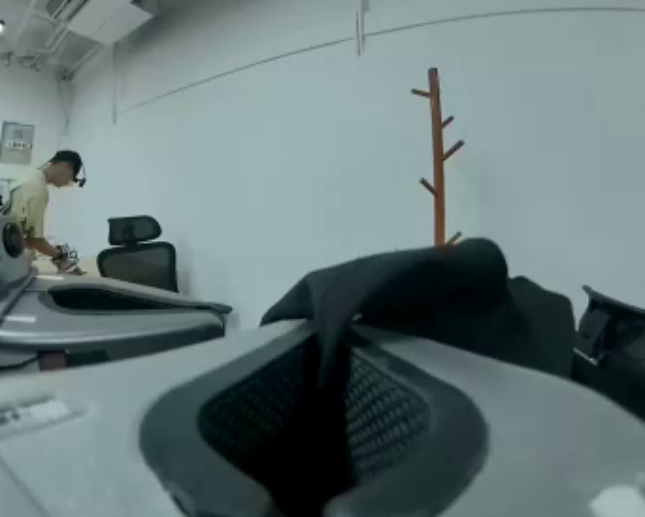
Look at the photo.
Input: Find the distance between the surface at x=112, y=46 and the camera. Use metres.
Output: ~2.1 m
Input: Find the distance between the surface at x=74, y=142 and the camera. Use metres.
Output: ~2.8 m
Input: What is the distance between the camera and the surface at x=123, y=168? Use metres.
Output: ~2.2 m
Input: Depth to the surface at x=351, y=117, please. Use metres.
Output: ~1.2 m
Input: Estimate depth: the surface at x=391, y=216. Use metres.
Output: ~1.2 m
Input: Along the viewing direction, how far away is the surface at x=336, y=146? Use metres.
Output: ~1.3 m
